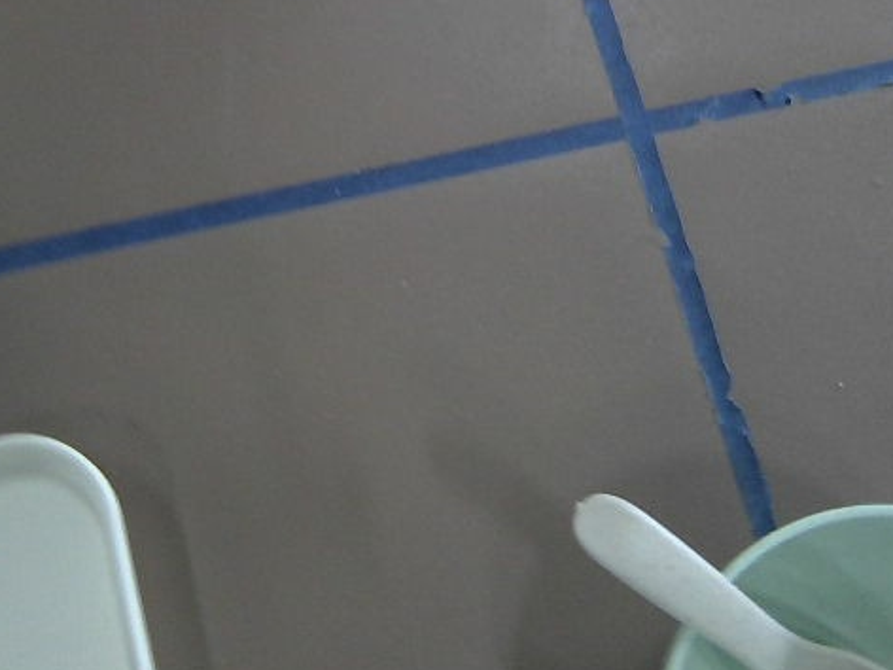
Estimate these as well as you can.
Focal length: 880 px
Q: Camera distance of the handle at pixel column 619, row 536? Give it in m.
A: 0.247 m.
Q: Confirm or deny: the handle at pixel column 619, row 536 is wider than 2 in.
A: No.
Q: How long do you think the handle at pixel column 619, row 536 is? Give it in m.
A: 0.077 m.
